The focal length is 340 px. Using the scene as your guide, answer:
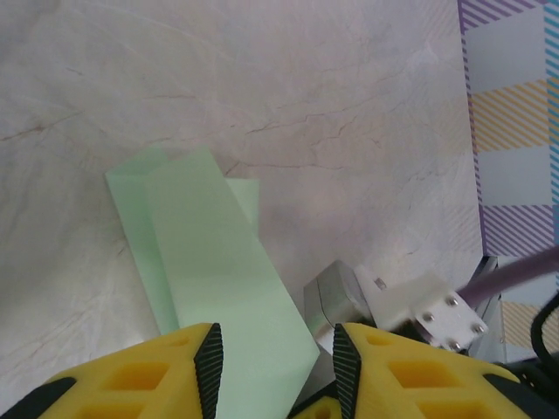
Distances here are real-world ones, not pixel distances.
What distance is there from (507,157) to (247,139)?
18.91 inches

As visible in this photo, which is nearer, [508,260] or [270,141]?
[270,141]

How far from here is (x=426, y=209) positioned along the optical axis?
0.339 metres

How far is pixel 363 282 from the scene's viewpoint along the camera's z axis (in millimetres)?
141

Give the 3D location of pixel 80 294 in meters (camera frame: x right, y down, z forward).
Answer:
(-0.067, 0.029, 0.117)

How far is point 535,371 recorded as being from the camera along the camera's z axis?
0.152 metres

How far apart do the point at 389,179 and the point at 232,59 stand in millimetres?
171

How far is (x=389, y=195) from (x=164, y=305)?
0.206 metres

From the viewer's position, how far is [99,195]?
121 millimetres

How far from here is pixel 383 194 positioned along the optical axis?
275 mm

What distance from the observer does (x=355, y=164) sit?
0.245 metres

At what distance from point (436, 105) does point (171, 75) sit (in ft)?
1.012

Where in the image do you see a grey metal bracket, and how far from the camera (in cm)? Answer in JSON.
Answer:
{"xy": [384, 305], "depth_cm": 12.3}

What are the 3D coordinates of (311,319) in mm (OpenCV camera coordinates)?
(15, 44, 137)

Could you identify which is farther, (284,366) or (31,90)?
(284,366)

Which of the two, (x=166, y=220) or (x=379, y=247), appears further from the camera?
(x=379, y=247)

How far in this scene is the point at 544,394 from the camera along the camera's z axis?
14.1 cm

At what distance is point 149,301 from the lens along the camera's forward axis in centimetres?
13.5
